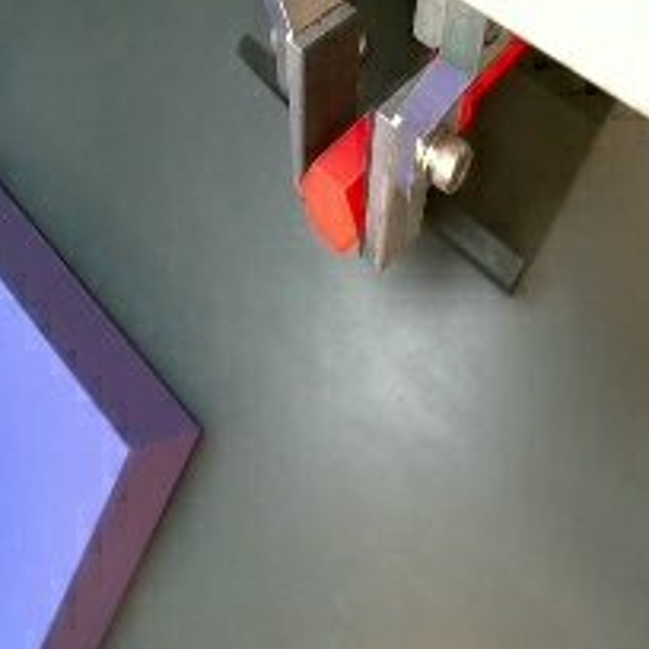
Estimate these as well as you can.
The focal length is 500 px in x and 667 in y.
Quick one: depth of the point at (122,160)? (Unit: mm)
265 mm from the camera.
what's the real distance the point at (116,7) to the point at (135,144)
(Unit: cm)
~6.2 cm
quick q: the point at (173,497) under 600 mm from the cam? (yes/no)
Yes.
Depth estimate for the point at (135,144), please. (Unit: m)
I'd estimate 0.262 m.
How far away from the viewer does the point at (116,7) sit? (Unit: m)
Depth: 0.269 m.
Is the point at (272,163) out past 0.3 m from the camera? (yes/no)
No.
